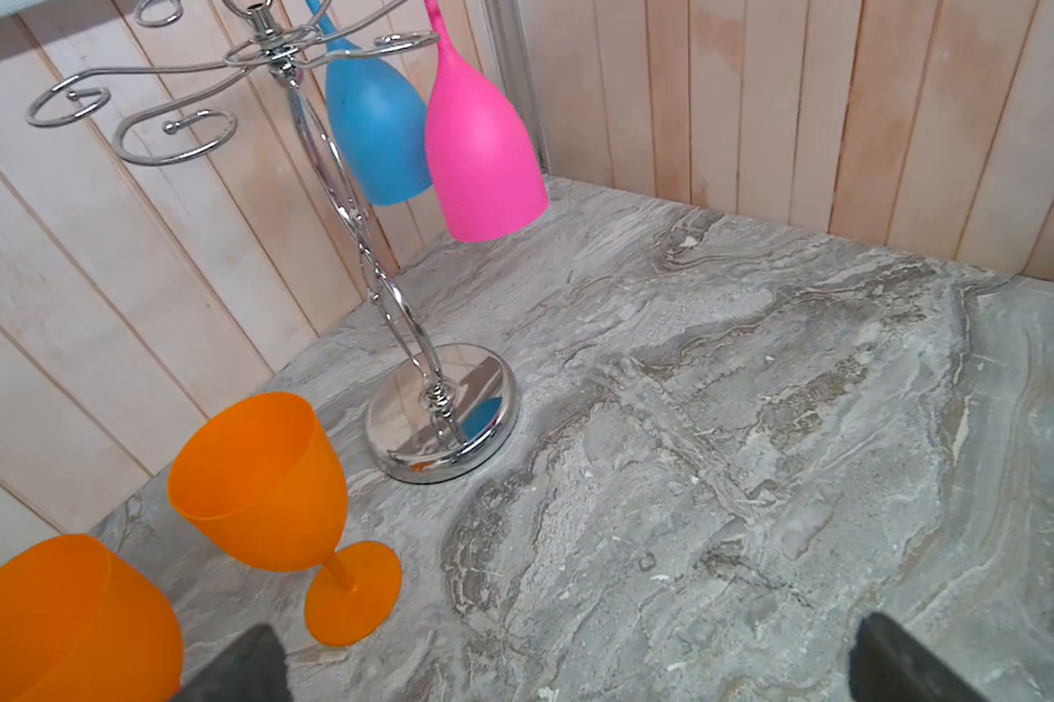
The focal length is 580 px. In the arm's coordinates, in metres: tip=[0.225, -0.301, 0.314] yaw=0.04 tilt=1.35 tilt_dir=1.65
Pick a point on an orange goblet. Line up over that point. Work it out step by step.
Orange goblet: pixel (233, 483)
Where the gripper would land: below the picture
Gap right in the picture ≈ -0.239 m
Gap up in the picture ≈ 0.181 m
Picture right, in the arm's axes = (cos(yaw), sin(yaw)) = (cos(0.04), sin(0.04)) = (0.999, 0.040)
Picture up, in the arm's axes = (-sin(yaw), cos(yaw)) = (-0.040, 0.999)
Move = gap right · picture right + gap up · picture up = -0.239 · (0.999, 0.040) + 0.181 · (-0.040, 0.999) = (-0.246, 0.171) m
Goal = tip + move = (0.225, -0.301) + (-0.246, 0.171) = (-0.021, -0.130) m
Length of the move = √((-0.246)² + 0.171²) = 0.300 m
Lined up before the move (within 0.02 m)? 0.300 ≥ 0.02, so no
